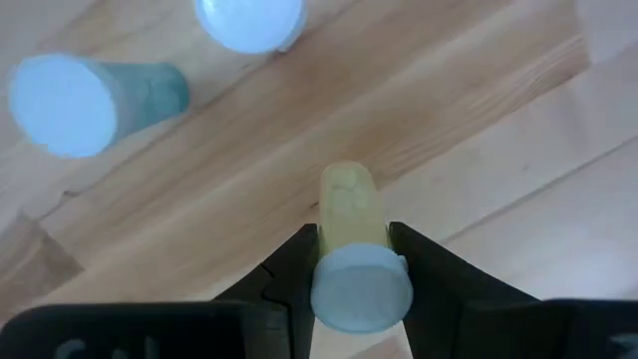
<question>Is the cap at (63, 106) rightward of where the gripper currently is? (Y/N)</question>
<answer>N</answer>
